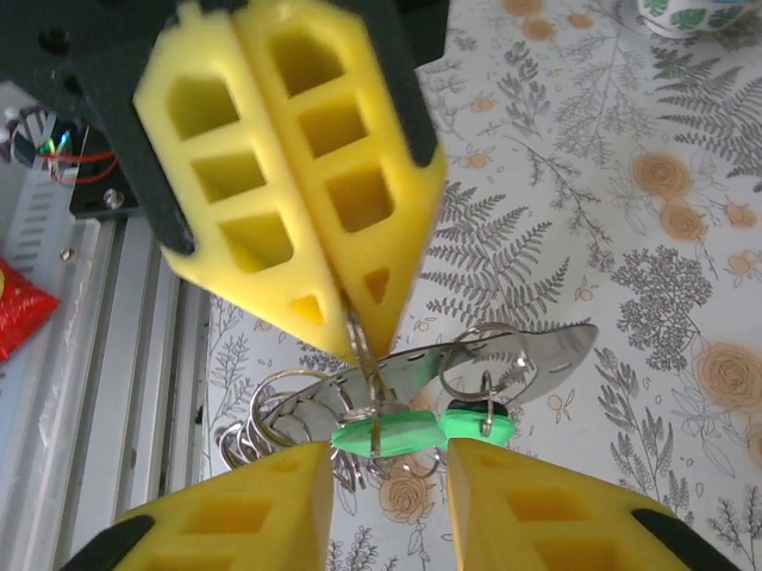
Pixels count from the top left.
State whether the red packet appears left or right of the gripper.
Left for the red packet.
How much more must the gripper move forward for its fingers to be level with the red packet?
7.6 in along the approach axis.
